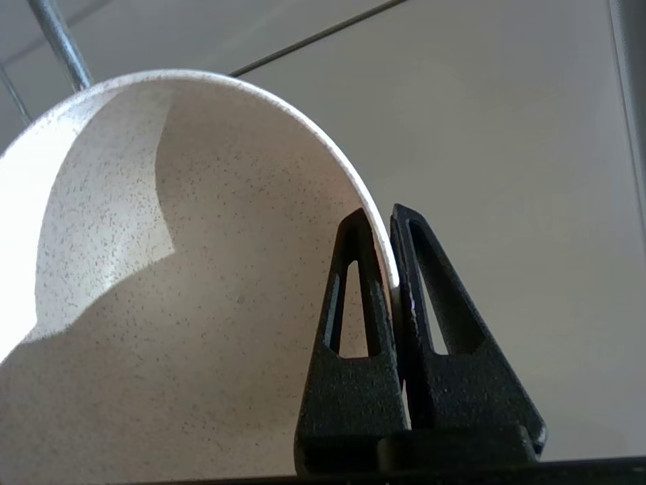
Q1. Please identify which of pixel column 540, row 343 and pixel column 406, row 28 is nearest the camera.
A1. pixel column 406, row 28

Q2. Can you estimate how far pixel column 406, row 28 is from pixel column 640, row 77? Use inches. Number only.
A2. 4.4

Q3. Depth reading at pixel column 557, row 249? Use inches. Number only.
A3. 9.3

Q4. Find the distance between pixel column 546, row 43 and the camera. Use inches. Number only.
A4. 7.9

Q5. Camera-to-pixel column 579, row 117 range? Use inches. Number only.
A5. 8.1

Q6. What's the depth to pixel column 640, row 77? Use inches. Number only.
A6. 7.5

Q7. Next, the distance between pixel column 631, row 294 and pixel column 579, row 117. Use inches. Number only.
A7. 4.1

